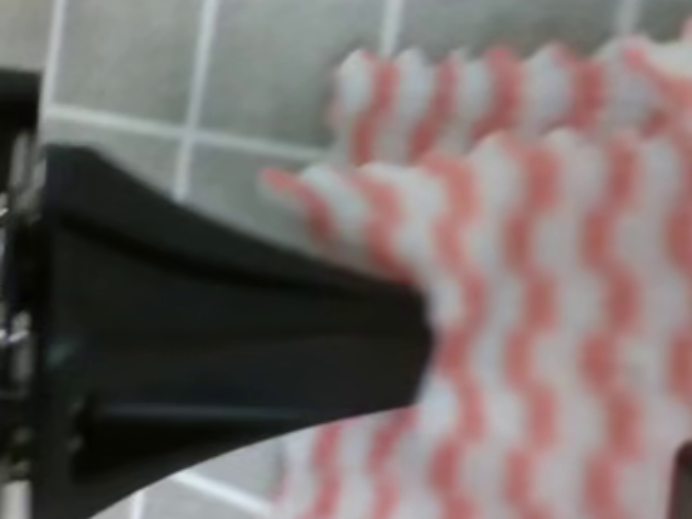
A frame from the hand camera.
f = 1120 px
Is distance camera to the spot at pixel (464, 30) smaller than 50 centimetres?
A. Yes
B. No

A

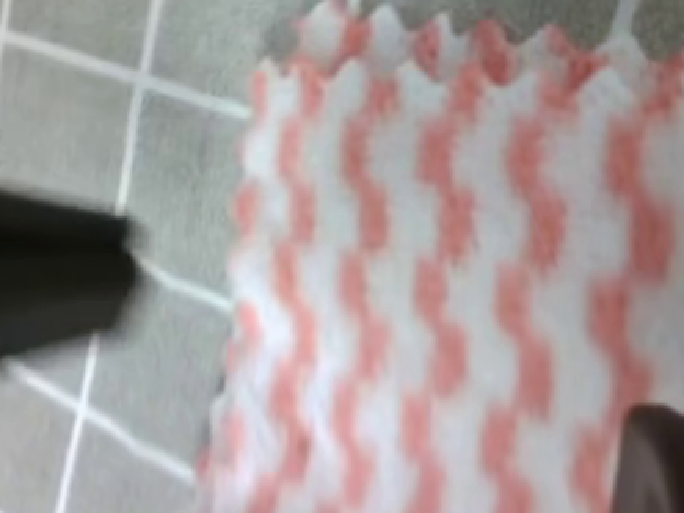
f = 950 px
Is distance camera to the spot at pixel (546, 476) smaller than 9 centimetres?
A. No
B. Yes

A

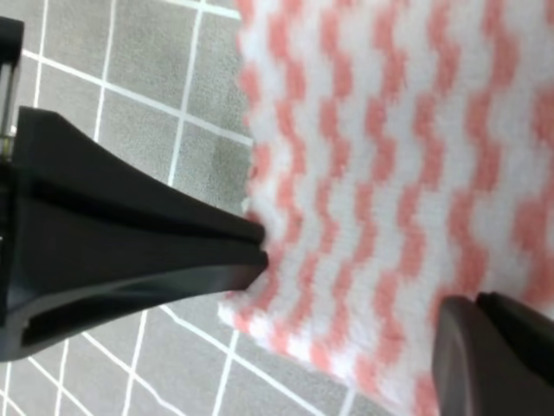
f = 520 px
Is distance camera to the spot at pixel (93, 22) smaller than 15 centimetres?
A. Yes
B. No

B

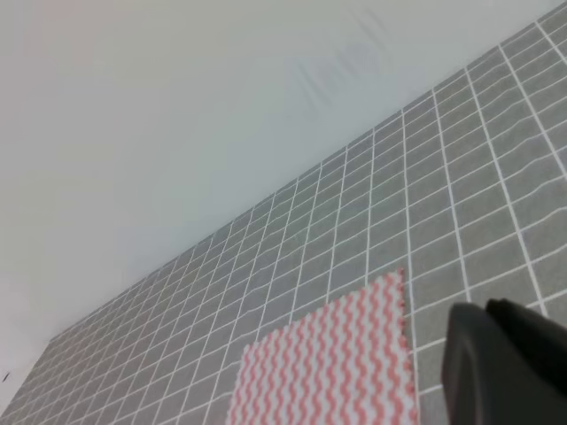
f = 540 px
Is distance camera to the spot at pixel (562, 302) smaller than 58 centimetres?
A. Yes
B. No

A

